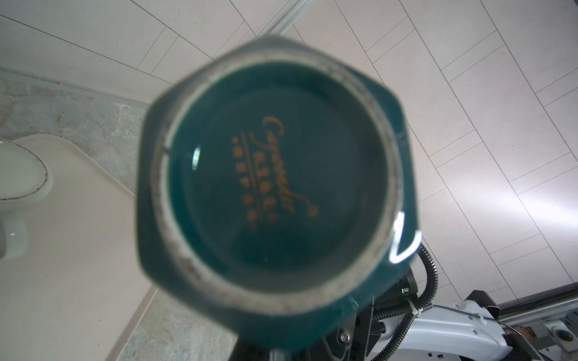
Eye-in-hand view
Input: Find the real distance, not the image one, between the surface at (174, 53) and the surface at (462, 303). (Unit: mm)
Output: 754 millimeters
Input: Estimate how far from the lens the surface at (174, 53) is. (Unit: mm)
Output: 507 millimeters
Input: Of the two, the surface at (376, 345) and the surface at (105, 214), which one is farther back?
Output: the surface at (105, 214)
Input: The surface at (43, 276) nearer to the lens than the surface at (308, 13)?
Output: yes
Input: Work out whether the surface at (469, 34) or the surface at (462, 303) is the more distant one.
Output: the surface at (469, 34)
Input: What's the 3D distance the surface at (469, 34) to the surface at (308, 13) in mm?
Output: 429 millimeters
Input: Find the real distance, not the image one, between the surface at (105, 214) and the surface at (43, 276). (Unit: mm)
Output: 108 millimeters
